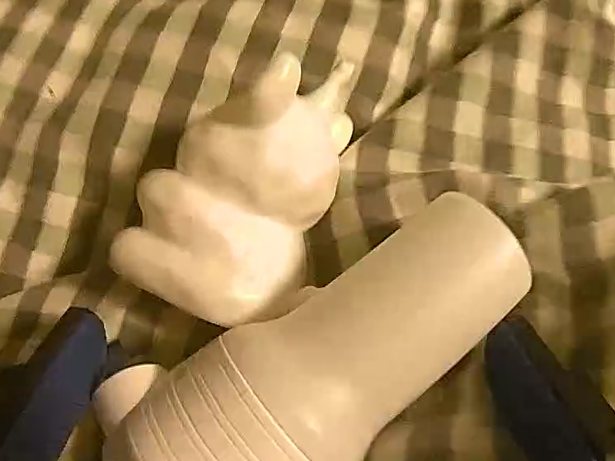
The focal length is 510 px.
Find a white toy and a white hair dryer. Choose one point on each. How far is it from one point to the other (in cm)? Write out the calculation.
White toy: at (217, 246), depth ≈ 11.5 cm
White hair dryer: at (226, 446), depth ≈ 8.1 cm
Gap across the image ≈ 3.2 cm
Depth gap = 11.5 - 8.1 = 3.4 cm
Total distance = √(gap across the image² + depth gap²) = √(3.2² + 3.4²) = 4.7 cm
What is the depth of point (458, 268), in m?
0.099
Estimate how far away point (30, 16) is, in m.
0.159
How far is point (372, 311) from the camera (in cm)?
9.9
